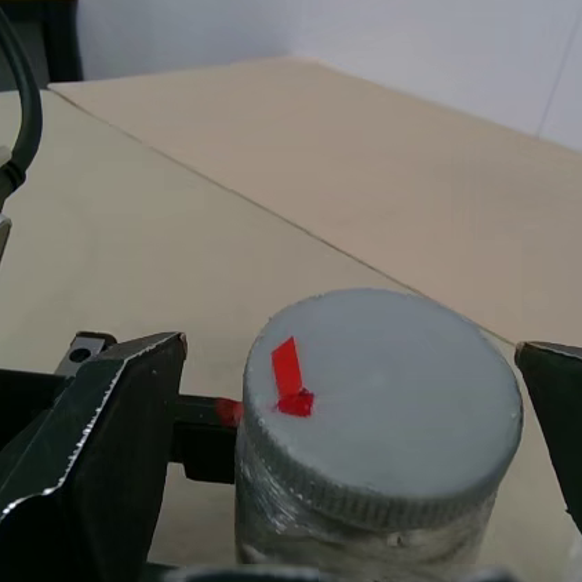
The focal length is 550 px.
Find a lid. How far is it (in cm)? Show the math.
Position in the image: (406, 437)
Edge pixels: (244, 409), (520, 409)
Size in the image = 520 - 244 = 276 px
Real size ≈ 4.7 cm
Distance = focal length * real size / size in the image = 550 * 4.7 / 276 = 9.4 cm
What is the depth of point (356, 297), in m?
0.11
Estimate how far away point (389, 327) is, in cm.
10.1
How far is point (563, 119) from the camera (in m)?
0.64
